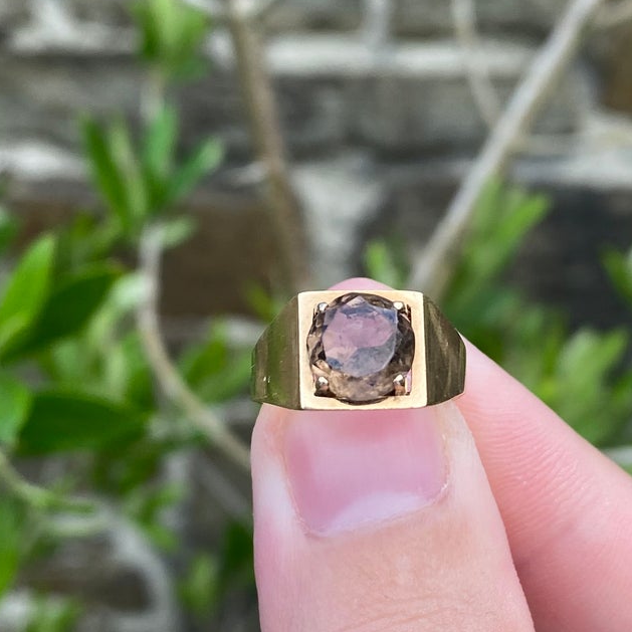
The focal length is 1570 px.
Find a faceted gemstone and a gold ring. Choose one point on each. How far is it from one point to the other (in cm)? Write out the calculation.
Faceted gemstone: at (362, 348), depth ≈ 15.5 cm
Gold ring: at (358, 353), depth ≈ 15.5 cm
Difference across the image ≈ 0.1 cm
Depth difference = 15.5 − 15.5 = 0.0 cm
Straight-line distance = √(difference across the image² + depth difference²) = √(0.1² + 0.0²) = 0.1 cm
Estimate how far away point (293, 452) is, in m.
0.17
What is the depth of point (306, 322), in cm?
15.6
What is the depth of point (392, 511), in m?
0.17
